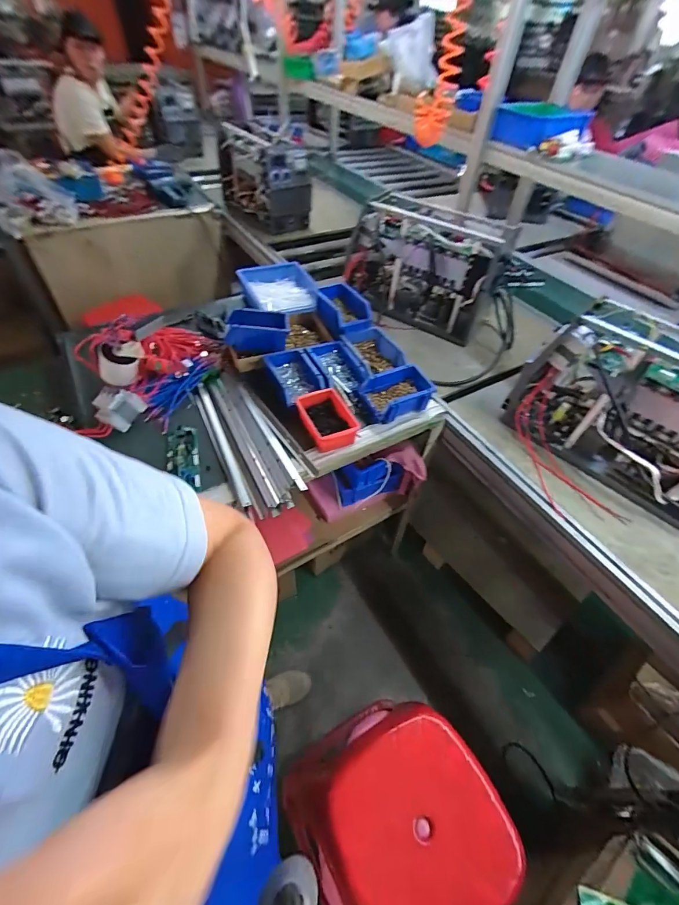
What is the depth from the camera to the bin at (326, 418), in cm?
87.2
